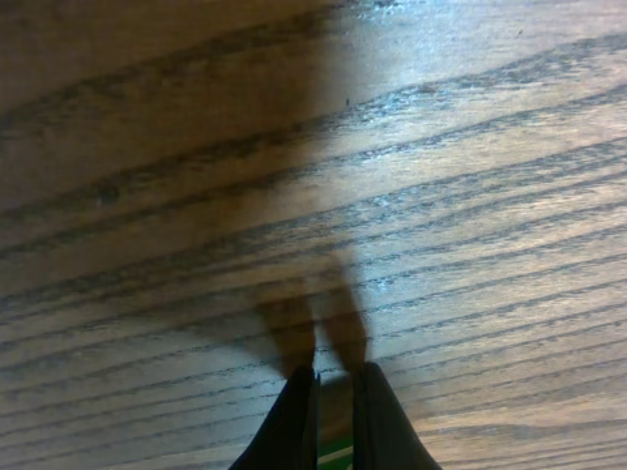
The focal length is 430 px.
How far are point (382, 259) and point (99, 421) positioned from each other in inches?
2.95

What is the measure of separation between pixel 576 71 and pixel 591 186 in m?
0.02

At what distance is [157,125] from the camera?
0.07 meters

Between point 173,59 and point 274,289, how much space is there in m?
0.05

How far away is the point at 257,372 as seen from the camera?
3.83 inches

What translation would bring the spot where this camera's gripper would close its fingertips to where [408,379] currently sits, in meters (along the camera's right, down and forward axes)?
(0.020, 0.002, 0.008)

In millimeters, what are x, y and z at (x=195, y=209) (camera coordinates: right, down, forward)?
(-21, -5, 77)

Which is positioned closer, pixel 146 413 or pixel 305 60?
pixel 305 60

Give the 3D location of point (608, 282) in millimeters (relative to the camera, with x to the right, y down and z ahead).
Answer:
(69, 11, 96)

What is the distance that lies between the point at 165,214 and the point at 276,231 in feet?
0.07

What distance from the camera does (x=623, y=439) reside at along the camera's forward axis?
0.418ft

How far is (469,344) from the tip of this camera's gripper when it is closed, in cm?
3.6

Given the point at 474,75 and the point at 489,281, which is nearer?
the point at 474,75

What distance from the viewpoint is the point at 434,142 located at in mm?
75

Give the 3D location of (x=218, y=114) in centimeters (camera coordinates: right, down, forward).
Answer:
(-1.5, -2.0, 6.9)

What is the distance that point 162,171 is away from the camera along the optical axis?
0.07m

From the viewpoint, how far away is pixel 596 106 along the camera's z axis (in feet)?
0.24

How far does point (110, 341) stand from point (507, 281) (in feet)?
0.28

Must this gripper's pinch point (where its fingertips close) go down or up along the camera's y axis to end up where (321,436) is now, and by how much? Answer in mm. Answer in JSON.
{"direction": "down", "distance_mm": 18}

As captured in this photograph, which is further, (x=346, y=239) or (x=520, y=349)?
(x=520, y=349)

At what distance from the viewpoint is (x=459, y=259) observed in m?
0.09

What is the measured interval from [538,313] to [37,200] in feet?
0.35

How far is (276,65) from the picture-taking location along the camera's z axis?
0.07 meters

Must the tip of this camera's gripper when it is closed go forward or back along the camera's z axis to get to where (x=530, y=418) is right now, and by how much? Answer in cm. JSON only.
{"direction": "forward", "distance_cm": 2.2}

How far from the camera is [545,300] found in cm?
9.6
